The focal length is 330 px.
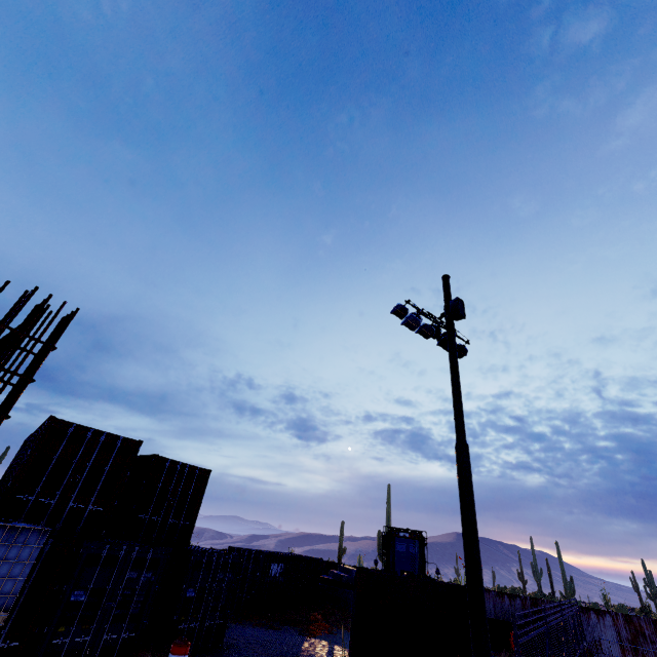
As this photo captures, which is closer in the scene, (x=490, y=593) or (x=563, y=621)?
(x=563, y=621)

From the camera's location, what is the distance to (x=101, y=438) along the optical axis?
367 inches

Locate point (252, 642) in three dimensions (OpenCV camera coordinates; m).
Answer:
(-2.80, 11.48, 12.02)

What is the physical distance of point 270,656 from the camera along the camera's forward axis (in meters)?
11.1

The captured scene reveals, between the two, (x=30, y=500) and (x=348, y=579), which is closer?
(x=30, y=500)

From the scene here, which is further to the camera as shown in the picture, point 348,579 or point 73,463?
point 348,579

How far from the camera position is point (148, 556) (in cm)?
921

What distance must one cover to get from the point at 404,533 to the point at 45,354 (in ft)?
50.1

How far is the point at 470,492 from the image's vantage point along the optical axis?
24.7ft

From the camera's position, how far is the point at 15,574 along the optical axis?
584 centimetres

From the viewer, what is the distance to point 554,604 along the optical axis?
33.2ft

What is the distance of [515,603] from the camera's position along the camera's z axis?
18609 millimetres

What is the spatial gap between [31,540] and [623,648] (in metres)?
24.7

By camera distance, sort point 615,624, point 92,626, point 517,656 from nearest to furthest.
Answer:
point 517,656, point 92,626, point 615,624

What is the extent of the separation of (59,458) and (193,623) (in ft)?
21.7

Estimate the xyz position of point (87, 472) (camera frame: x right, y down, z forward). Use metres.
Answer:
(-6.52, 3.90, 8.89)

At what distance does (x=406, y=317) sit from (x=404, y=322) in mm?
187

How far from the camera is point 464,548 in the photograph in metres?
7.05

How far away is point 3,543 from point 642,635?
83.1 ft

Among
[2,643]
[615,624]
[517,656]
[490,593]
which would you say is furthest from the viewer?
[490,593]

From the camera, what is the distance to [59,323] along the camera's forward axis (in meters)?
5.22

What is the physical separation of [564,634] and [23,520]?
15495 mm

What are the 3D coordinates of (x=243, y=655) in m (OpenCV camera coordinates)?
(-2.73, 10.52, 10.57)
